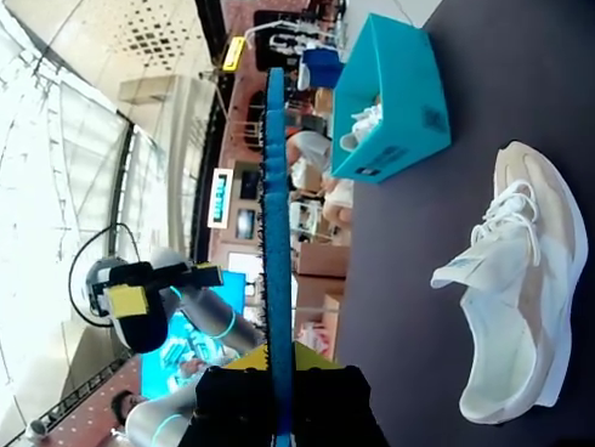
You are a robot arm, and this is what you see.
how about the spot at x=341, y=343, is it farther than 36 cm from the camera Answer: yes
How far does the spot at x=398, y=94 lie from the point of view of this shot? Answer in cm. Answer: 37 cm
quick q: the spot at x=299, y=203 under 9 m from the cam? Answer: yes
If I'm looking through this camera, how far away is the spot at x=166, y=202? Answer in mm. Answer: 5830 mm
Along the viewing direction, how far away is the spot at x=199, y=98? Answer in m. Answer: 6.58 m
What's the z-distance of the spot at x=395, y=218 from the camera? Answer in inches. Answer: 24 in
